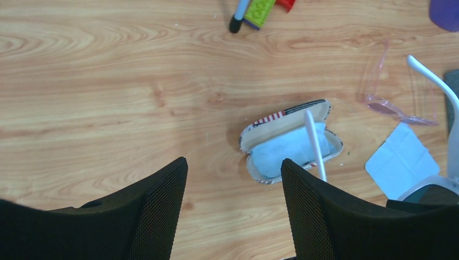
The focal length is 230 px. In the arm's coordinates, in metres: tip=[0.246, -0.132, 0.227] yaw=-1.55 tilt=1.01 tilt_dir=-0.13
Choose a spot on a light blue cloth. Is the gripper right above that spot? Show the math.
Light blue cloth: at (400, 164)
Spot straight below the gripper: (199, 159)
Error right in the picture: about 0.389 m
Error up in the picture: about -0.002 m
Picture right, in the arm's axes = (cos(yaw), sin(yaw)) = (cos(-1.55), sin(-1.55)) = (0.021, -1.000)
Picture up, in the arm's axes = (-sin(yaw), cos(yaw)) = (1.000, 0.021)
Move = error right * picture right + error up * picture up = 0.389 * (0.021, -1.000) + (-0.002) * (1.000, 0.021) = (0.006, -0.389) m
Target = tip + move = (0.246, -0.132) + (0.006, -0.389) = (0.252, -0.521) m
Length of the move = sqrt(0.006^2 + (-0.389)^2) = 0.389 m
Lined up (within 0.02 m)? 0.389 >= 0.02, so no
